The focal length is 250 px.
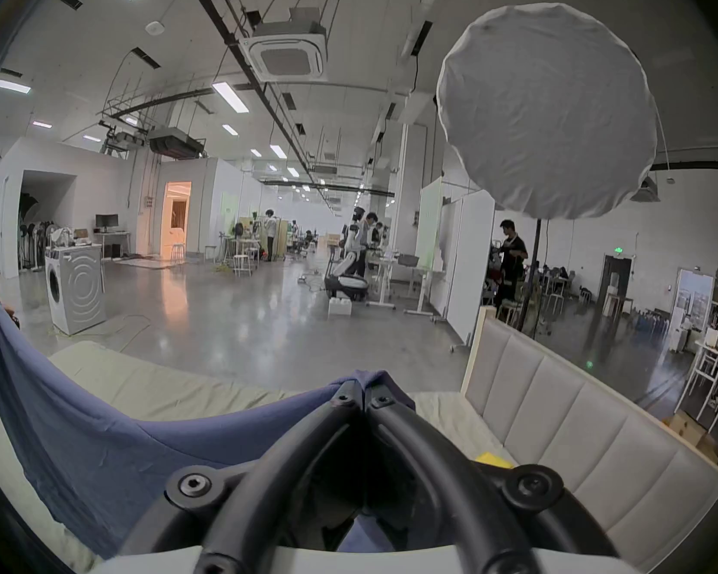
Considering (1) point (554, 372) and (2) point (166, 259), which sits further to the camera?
(2) point (166, 259)

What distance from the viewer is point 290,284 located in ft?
15.618

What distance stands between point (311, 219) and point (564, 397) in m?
7.065

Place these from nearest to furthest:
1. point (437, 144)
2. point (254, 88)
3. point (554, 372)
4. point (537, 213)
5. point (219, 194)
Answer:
point (554, 372), point (537, 213), point (254, 88), point (437, 144), point (219, 194)

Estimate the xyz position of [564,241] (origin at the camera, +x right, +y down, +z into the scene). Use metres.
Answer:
(7.044, -1.495, 6.358)

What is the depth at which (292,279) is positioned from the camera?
5067 millimetres

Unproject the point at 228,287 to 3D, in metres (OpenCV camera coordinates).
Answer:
(-2.366, 0.016, 4.052)

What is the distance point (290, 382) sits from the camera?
173.7 cm

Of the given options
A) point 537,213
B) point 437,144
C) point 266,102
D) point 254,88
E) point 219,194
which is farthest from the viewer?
point 219,194

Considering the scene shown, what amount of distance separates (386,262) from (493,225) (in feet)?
6.325

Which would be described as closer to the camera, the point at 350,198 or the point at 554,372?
the point at 554,372

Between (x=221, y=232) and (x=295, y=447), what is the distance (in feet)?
23.696

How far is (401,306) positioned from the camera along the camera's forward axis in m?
4.089

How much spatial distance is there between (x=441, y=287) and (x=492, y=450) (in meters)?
3.150

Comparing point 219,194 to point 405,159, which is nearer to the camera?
point 405,159

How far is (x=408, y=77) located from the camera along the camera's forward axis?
137.65 inches

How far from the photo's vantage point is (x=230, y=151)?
6214 millimetres

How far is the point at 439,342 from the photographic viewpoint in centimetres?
274.9

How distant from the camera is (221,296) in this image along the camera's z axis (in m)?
3.537

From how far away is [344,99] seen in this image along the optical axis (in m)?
5.162

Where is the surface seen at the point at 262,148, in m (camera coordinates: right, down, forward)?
(-2.983, -4.205, 6.362)

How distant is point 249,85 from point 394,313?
4712 millimetres

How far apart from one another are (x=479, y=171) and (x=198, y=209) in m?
7.167
